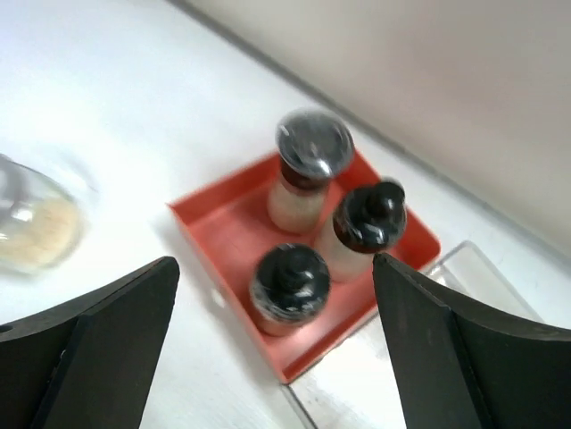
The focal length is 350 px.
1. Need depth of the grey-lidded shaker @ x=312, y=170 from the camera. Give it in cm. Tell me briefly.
27.1 cm.
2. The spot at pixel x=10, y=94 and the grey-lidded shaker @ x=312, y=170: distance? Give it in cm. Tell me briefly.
39.2 cm or so.
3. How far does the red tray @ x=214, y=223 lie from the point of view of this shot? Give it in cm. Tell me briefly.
Around 37.9 cm.
